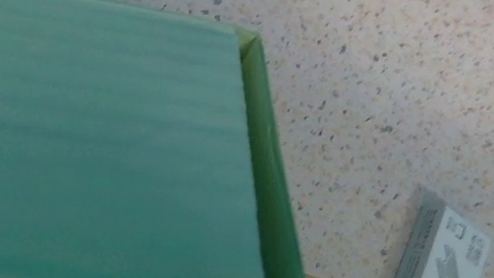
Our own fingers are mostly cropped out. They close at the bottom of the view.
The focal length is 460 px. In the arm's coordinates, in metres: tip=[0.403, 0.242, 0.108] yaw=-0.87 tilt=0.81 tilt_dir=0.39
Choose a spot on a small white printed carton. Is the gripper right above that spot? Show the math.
Small white printed carton: at (443, 270)
Where the gripper would land: (121, 262)
Offset right in the image: about 0.144 m
Offset up in the image: about -0.006 m
Image right, in the arm's axes = (cos(yaw), sin(yaw)) = (cos(-0.87), sin(-0.87)) = (0.645, -0.764)
Image up, in the arm's axes = (-sin(yaw), cos(yaw)) = (0.764, 0.645)
Move = offset right * image right + offset up * image up = 0.144 * (0.645, -0.764) + (-0.006) * (0.764, 0.645) = (0.088, -0.114) m
Target = tip + move = (0.403, 0.242) + (0.088, -0.114) = (0.491, 0.128) m
Distance to move = sqrt(0.088^2 + (-0.114)^2) = 0.144 m
Lined up (within 0.02 m)? 0.144 >= 0.02, so no
